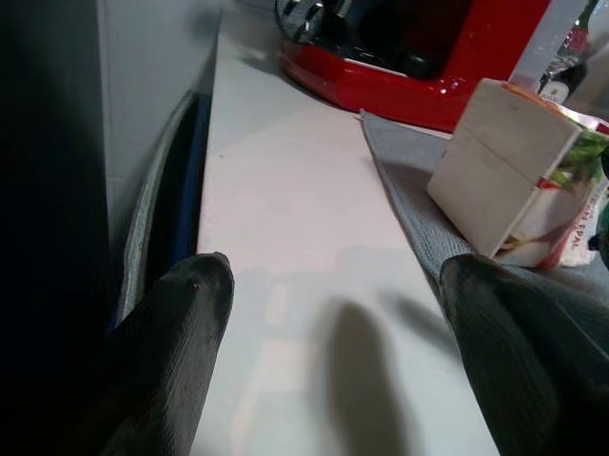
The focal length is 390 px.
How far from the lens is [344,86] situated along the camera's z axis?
34.7 centimetres

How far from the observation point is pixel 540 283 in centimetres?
18.6

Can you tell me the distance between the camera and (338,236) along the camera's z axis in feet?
0.599

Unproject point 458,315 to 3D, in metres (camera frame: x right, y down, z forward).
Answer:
(0.035, 0.020, 0.091)

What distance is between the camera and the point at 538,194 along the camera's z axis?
0.537ft

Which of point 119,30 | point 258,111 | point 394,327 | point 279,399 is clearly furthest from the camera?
point 119,30

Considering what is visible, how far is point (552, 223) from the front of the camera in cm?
17.6

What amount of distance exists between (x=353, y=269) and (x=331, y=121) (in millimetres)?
192

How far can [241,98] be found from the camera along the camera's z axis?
1.023 feet

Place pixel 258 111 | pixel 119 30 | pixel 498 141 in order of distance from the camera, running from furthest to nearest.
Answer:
pixel 119 30 > pixel 258 111 > pixel 498 141

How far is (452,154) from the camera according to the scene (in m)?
0.212

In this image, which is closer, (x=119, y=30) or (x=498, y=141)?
(x=498, y=141)

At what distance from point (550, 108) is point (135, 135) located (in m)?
0.560

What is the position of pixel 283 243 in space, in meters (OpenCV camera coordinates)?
(-0.010, 0.005, 0.166)

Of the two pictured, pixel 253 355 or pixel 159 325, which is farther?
pixel 253 355

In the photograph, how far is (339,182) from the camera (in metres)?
0.230

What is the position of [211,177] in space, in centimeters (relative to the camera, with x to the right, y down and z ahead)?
(-4.8, -2.8, 19.8)

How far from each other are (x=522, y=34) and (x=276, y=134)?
0.866ft

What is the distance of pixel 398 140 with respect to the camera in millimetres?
321

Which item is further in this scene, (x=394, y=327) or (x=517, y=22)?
(x=517, y=22)

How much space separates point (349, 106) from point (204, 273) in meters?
0.307

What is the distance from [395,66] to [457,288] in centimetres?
33.4

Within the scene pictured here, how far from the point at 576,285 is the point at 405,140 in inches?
6.88
